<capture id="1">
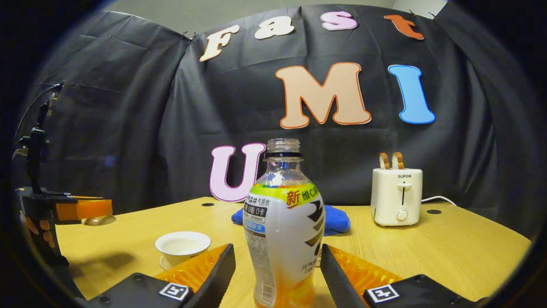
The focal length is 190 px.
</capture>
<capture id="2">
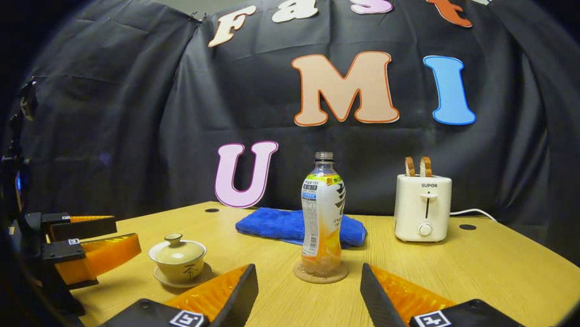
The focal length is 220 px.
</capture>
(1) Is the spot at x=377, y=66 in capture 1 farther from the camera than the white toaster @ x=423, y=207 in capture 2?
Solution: Yes.
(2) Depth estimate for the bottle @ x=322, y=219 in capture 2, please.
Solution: 248 millimeters.
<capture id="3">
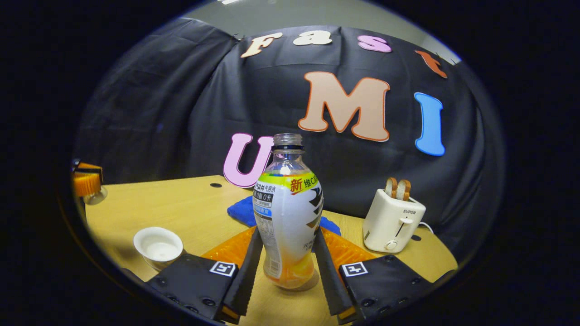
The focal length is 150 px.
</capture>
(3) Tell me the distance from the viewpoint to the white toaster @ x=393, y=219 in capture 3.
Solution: 227 millimeters.
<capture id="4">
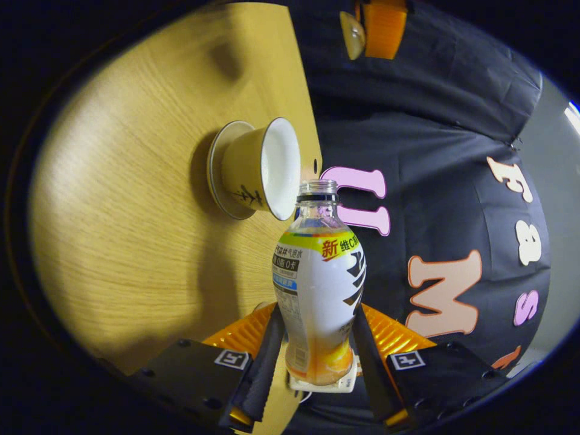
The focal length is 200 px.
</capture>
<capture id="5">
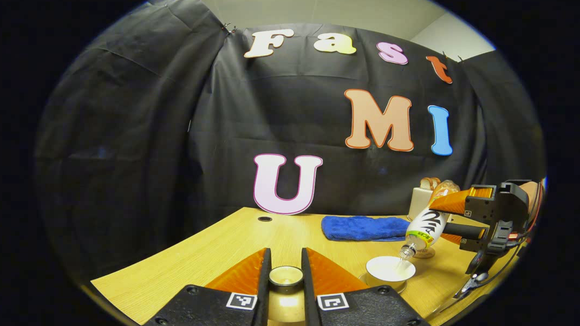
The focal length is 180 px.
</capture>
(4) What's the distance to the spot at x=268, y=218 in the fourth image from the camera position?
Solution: 254 millimeters.
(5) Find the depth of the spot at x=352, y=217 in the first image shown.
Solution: 438 millimeters.
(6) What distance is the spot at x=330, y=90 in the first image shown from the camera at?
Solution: 607 millimeters.
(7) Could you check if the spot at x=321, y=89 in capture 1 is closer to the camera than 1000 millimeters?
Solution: Yes.
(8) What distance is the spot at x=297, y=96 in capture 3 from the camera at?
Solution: 550 millimeters.
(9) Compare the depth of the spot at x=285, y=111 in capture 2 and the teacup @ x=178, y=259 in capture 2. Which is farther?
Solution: The spot at x=285, y=111 in capture 2.
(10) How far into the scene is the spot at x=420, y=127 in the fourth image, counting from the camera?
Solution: 628 millimeters.
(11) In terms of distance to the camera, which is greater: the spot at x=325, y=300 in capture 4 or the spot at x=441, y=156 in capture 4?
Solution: The spot at x=441, y=156 in capture 4.
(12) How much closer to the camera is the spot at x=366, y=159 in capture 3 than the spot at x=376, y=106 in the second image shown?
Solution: 126 millimeters.
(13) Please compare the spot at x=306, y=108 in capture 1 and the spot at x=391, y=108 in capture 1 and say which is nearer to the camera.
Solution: The spot at x=391, y=108 in capture 1.
